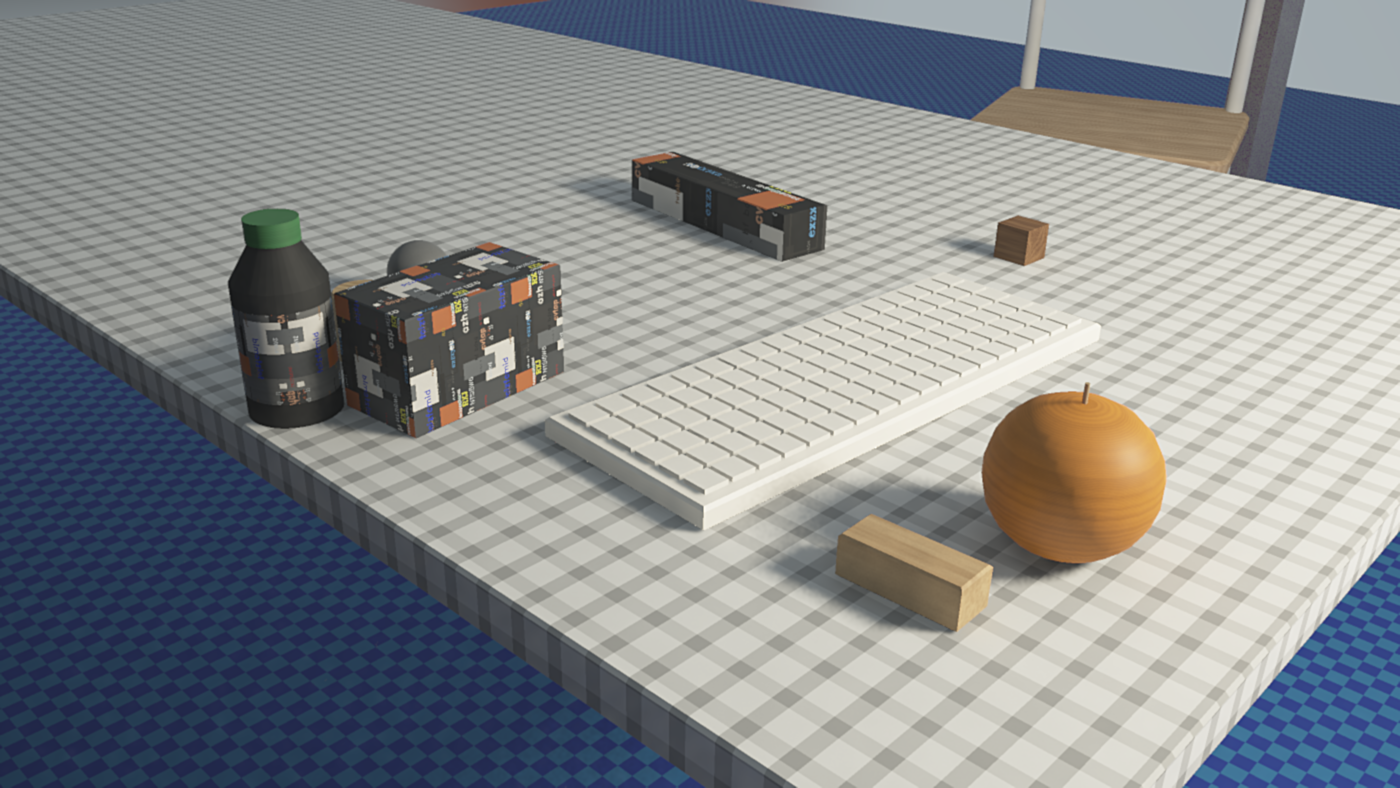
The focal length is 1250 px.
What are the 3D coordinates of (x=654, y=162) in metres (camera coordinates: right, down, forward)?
(-0.039, -0.199, 1.071)

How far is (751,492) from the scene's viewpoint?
62.7 cm

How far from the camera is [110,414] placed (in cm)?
212.9

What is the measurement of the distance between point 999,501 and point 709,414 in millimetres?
179

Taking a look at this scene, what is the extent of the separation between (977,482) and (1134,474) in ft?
0.387

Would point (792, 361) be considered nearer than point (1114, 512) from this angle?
No

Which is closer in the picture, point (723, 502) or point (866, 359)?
point (723, 502)

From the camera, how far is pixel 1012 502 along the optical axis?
0.569 metres

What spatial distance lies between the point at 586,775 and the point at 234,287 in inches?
33.73

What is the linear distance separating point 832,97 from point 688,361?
0.773 m

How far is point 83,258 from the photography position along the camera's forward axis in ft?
3.097

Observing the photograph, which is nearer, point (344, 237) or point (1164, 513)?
point (1164, 513)

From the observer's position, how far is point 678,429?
67.4cm

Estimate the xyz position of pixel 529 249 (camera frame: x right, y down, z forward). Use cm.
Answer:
(-13.4, -11.3, 97.9)

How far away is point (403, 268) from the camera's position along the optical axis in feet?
2.771

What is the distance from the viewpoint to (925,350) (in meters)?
0.779

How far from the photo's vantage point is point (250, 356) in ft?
2.254
